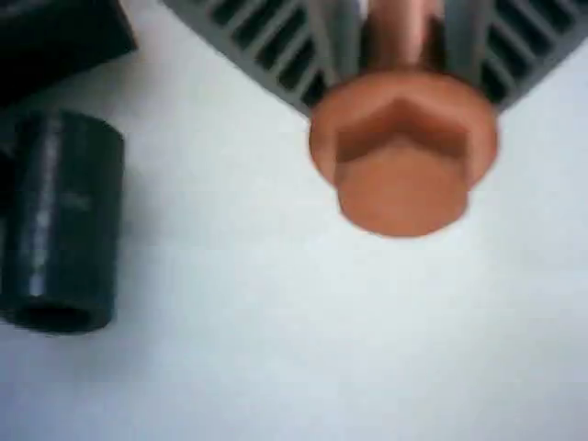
Estimate depth: the black sleeve near <60, 233>. Measure in cm. Tell me briefly.
Approximately 12.6 centimetres.
Say the depth of point <421, 53>. Measure in cm. Answer in a sentence.
That's 7.1 centimetres.
Can you tell how far point <446, 322> is from the camera (cm)? Answer in a sentence.
I'd say 18.7 centimetres.
Give me the range from the camera to point <290, 279>. Measure in cm. Tell me briefly.
Depth: 17.8 centimetres.
